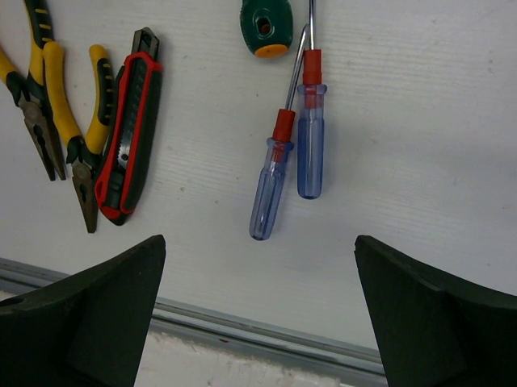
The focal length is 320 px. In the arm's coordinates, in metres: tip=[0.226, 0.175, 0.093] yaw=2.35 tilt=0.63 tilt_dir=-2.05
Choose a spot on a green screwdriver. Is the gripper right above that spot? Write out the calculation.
Green screwdriver: at (266, 22)
Going straight down, the gripper lands at: (289, 193)
Error right in the picture ≈ -0.011 m
Error up in the picture ≈ 0.115 m
Picture right, in the arm's axes = (cos(yaw), sin(yaw)) = (cos(2.35), sin(2.35)) = (-0.703, 0.711)
Picture up, in the arm's axes = (-sin(yaw), cos(yaw)) = (-0.711, -0.703)
Move = error right × picture right + error up × picture up = -0.011 × (-0.703, 0.711) + 0.115 × (-0.711, -0.703) = (-0.074, -0.089) m
Goal = tip + move = (0.226, 0.175) + (-0.074, -0.089) = (0.152, 0.086) m
Length of the move = √((-0.074)² + (-0.089)²) = 0.116 m
Lined up (within 0.02 m)? 0.116 ≥ 0.02, so no
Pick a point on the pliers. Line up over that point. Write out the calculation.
Pliers: at (69, 121)
Going straight down, the gripper lands at: (289, 193)
Error right in the picture ≈ -0.182 m
Error up in the picture ≈ 0.058 m
Picture right, in the arm's axes = (cos(yaw), sin(yaw)) = (cos(2.35), sin(2.35)) = (-0.703, 0.711)
Picture up, in the arm's axes = (-sin(yaw), cos(yaw)) = (-0.711, -0.703)
Move = error right × picture right + error up × picture up = -0.182 × (-0.703, 0.711) + 0.058 × (-0.711, -0.703) = (0.087, -0.170) m
Goal = tip + move = (0.226, 0.175) + (0.087, -0.170) = (0.313, 0.005) m
Length of the move = √(0.087² + (-0.170)²) = 0.191 m
Lined up already (within 0.02 m)? 0.191 ≥ 0.02, so no
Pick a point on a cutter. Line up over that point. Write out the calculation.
Cutter: at (128, 129)
Going straight down, the gripper lands at: (289, 193)
Error right in the picture ≈ -0.125 m
Error up in the picture ≈ 0.050 m
Picture right, in the arm's axes = (cos(yaw), sin(yaw)) = (cos(2.35), sin(2.35)) = (-0.703, 0.711)
Picture up, in the arm's axes = (-sin(yaw), cos(yaw)) = (-0.711, -0.703)
Move = error right × picture right + error up × picture up = -0.125 × (-0.703, 0.711) + 0.050 × (-0.711, -0.703) = (0.052, -0.124) m
Goal = tip + move = (0.226, 0.175) + (0.052, -0.124) = (0.278, 0.051) m
Length of the move = √(0.052² + (-0.124)²) = 0.134 m
Lined up already (within 0.02 m)? 0.134 ≥ 0.02, so no
